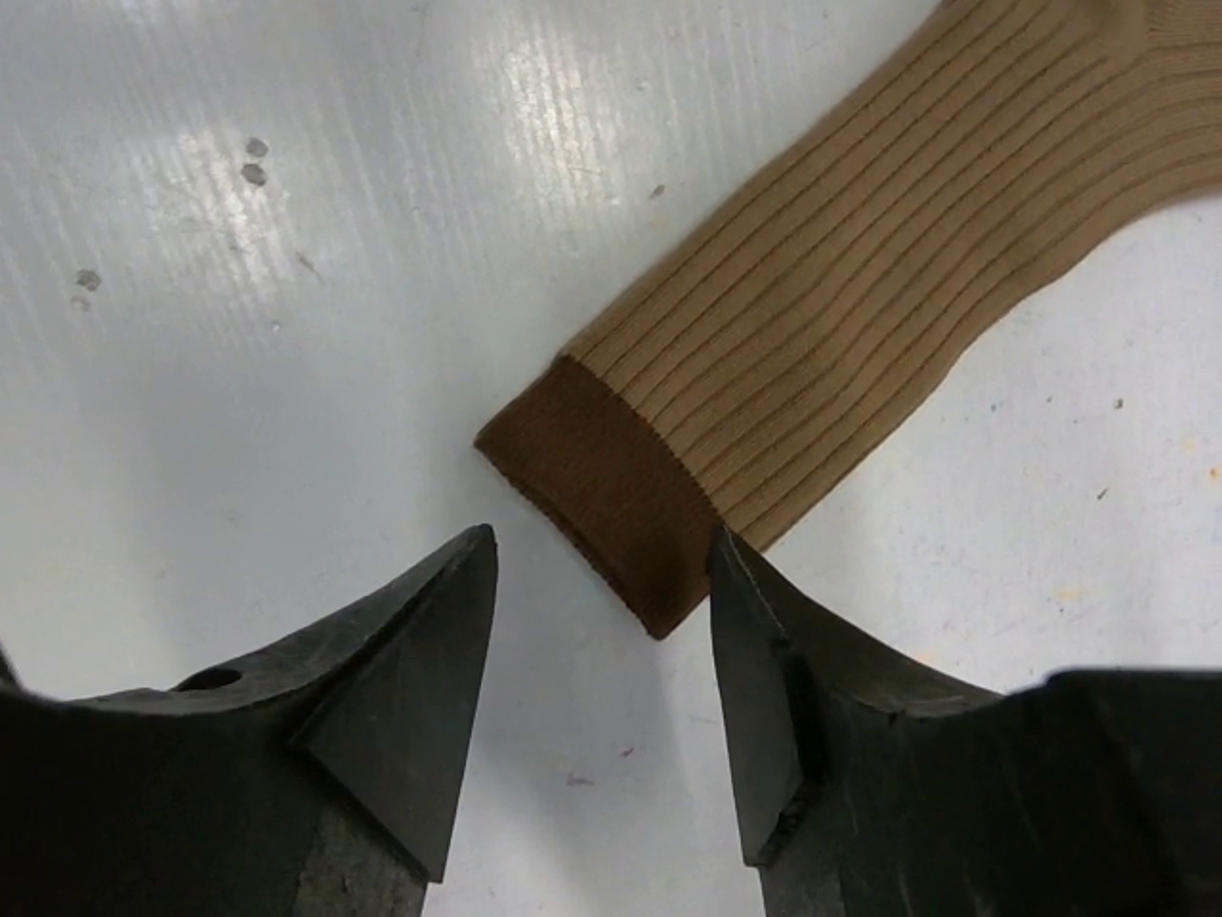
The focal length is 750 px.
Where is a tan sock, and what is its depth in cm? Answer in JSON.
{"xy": [1028, 125], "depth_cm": 17.9}
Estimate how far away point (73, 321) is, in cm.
15.0
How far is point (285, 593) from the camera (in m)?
0.17
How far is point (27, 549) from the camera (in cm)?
15.8
